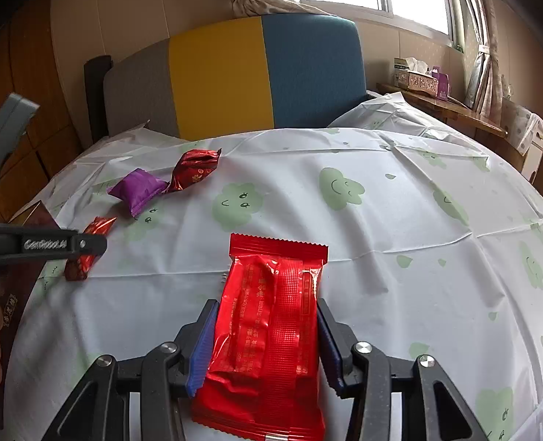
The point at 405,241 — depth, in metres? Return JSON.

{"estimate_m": 0.145}

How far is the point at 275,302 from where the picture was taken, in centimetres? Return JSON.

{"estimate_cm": 10.5}

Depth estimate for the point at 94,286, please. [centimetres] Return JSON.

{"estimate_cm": 13.2}

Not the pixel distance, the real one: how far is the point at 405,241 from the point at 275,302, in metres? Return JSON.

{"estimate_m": 0.109}

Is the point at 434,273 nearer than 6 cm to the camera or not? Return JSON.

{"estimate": false}

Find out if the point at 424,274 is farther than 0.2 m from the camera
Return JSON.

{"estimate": false}

